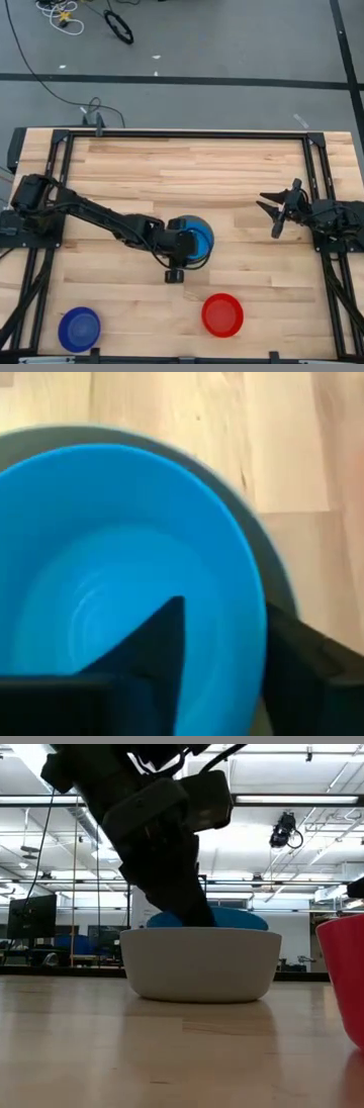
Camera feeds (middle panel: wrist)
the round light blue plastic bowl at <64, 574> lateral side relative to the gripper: left
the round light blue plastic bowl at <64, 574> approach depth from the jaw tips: 0.021 metres
